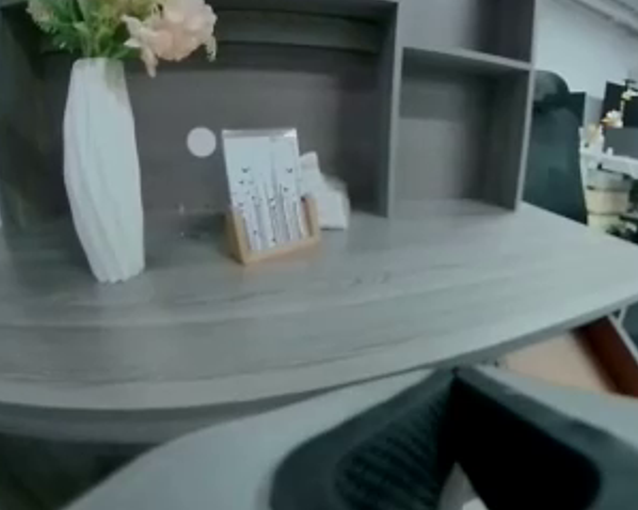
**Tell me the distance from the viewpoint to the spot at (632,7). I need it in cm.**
192.3 cm

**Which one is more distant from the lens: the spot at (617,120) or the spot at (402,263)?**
The spot at (617,120)

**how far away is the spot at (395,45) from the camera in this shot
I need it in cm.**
39.7 cm

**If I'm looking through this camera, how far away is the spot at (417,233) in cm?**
43.0 cm

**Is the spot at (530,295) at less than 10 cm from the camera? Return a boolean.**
False

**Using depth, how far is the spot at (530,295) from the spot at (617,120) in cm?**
287.0 cm

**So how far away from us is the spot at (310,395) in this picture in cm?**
19.8 cm

